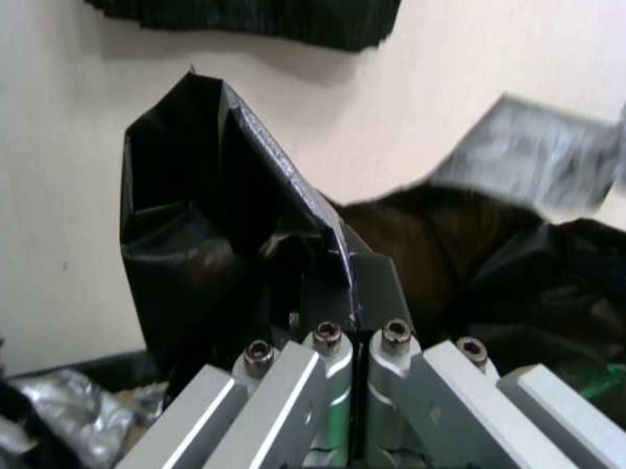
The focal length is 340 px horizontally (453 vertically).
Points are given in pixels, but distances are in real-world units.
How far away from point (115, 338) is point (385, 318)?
466 mm

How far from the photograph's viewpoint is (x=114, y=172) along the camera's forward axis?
38.8cm

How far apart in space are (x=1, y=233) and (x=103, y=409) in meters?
0.184

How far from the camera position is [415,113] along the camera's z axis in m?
0.525

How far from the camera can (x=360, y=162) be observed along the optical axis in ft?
1.701

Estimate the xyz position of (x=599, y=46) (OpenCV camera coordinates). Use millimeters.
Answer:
(536, -264, 638)

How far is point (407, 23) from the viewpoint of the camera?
46.6cm

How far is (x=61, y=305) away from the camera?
41.7 cm

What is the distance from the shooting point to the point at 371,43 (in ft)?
1.339

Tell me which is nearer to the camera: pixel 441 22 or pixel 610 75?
pixel 441 22

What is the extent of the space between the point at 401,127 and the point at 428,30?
106 mm

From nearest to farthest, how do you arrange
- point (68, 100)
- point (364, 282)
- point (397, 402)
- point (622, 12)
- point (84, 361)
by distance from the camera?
point (397, 402) → point (364, 282) → point (68, 100) → point (84, 361) → point (622, 12)

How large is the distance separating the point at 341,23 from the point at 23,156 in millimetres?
354

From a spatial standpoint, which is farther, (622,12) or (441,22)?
(622,12)

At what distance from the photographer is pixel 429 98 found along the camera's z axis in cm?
52.6

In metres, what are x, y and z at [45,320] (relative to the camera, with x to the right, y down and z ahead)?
(-0.333, 0.080, 0.415)

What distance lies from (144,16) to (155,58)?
0.051m

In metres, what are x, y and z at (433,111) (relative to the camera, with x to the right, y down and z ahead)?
(0.192, -0.146, 0.538)

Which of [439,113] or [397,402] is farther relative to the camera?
[439,113]

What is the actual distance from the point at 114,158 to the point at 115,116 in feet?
0.119

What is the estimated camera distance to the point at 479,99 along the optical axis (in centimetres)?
56.6

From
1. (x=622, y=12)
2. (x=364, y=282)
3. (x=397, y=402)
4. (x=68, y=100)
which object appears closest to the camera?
(x=397, y=402)

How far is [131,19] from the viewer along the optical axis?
1.032ft
